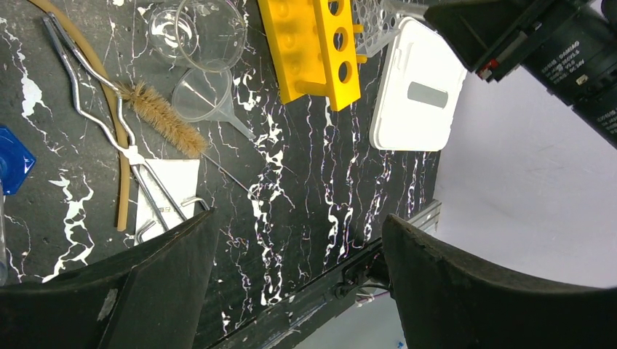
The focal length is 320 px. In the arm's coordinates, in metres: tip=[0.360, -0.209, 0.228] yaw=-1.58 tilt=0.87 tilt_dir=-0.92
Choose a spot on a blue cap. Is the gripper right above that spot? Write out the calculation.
Blue cap: at (18, 160)
Going straight down, the gripper lands at: (145, 134)
Gap right in the image: about -0.092 m
Gap up in the image: about -0.002 m
Image right, in the arm's axes = (cos(yaw), sin(yaw)) = (cos(-1.58), sin(-1.58)) = (-0.009, -1.000)
Image up, in the arm's axes = (-sin(yaw), cos(yaw)) = (1.000, -0.009)
Move = gap right * image right + gap up * image up = -0.092 * (-0.009, -1.000) + (-0.002) * (1.000, -0.009) = (-0.001, 0.092) m
Target = tip + move = (0.360, -0.209) + (-0.001, 0.092) = (0.359, -0.117) m
Length of the move = sqrt((-0.001)^2 + 0.092^2) = 0.092 m
Lined up (within 0.02 m)? 0.092 >= 0.02, so no
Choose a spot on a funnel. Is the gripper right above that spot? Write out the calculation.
Funnel: at (202, 102)
Going straight down, the gripper lands at: (145, 134)
Gap right in the image: about 0.057 m
Gap up in the image: about 0.024 m
Image right, in the arm's axes = (cos(yaw), sin(yaw)) = (cos(-1.58), sin(-1.58)) = (-0.009, -1.000)
Image up, in the arm's axes = (-sin(yaw), cos(yaw)) = (1.000, -0.009)
Move = gap right * image right + gap up * image up = 0.057 * (-0.009, -1.000) + 0.024 * (1.000, -0.009) = (0.023, -0.057) m
Target = tip + move = (0.360, -0.209) + (0.023, -0.057) = (0.383, -0.266) m
Length of the move = sqrt(0.023^2 + (-0.057)^2) = 0.061 m
Lined up (within 0.02 m)? 0.061 >= 0.02, so no
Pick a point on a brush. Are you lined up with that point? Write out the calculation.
Brush: at (150, 105)
Going straight down, the gripper lands at: (145, 134)
Gap right in the image: about 0.004 m
Gap up in the image: about 0.028 m
Image right, in the arm's axes = (cos(yaw), sin(yaw)) = (cos(-1.58), sin(-1.58)) = (-0.009, -1.000)
Image up, in the arm's axes = (-sin(yaw), cos(yaw)) = (1.000, -0.009)
Move = gap right * image right + gap up * image up = 0.004 * (-0.009, -1.000) + 0.028 * (1.000, -0.009) = (0.028, -0.004) m
Target = tip + move = (0.360, -0.209) + (0.028, -0.004) = (0.388, -0.213) m
Length of the move = sqrt(0.028^2 + (-0.004)^2) = 0.028 m
Lined up (within 0.02 m)? 0.028 >= 0.02, so no
